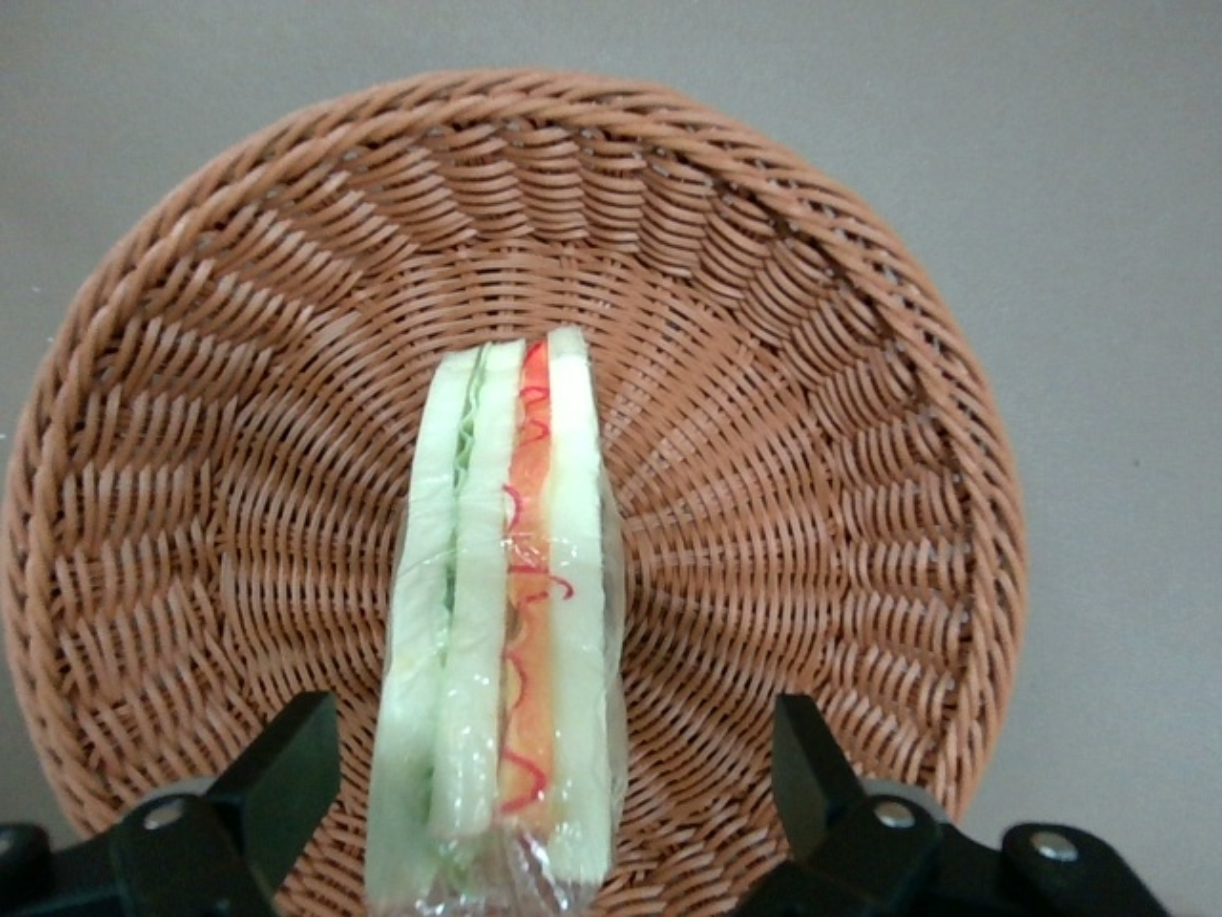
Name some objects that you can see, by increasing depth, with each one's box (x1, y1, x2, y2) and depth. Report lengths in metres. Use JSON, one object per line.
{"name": "wrapped sandwich", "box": [367, 327, 626, 915], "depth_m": 0.146}
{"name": "brown wicker basket", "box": [2, 71, 1025, 915], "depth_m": 0.251}

